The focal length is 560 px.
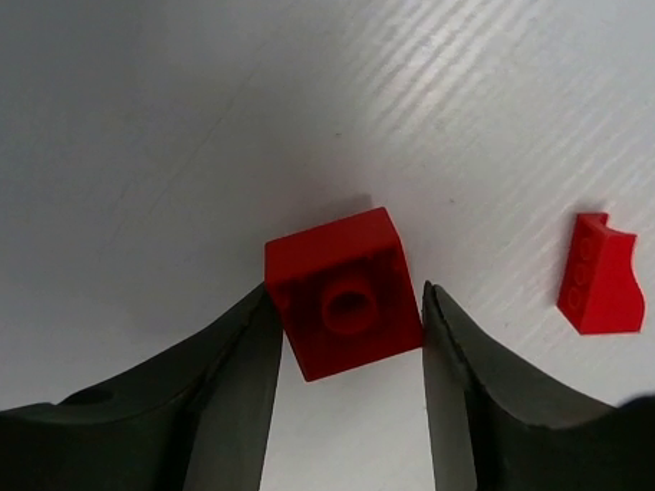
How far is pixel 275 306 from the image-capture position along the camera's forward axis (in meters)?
0.13

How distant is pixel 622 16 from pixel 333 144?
0.258 feet

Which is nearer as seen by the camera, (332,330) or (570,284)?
(332,330)

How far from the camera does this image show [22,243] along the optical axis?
14.7 centimetres

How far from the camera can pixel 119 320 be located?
159mm

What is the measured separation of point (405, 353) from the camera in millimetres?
172

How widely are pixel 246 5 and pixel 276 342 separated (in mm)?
76

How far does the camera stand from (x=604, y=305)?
153 mm

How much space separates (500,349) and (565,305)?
78 mm

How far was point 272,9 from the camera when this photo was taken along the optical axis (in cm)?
12.6

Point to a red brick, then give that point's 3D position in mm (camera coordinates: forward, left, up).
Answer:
(344, 293), at (128, -4, -11)

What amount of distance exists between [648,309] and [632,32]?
0.09 meters

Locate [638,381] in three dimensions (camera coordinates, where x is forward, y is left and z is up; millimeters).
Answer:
(185, -107, -47)

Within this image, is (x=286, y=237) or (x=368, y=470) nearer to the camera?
(x=286, y=237)

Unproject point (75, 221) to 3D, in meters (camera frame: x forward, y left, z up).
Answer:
(0.145, 0.062, 0.006)

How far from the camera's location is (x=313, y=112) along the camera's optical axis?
137 millimetres

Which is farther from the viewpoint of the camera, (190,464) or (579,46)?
(579,46)

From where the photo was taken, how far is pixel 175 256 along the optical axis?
0.15m
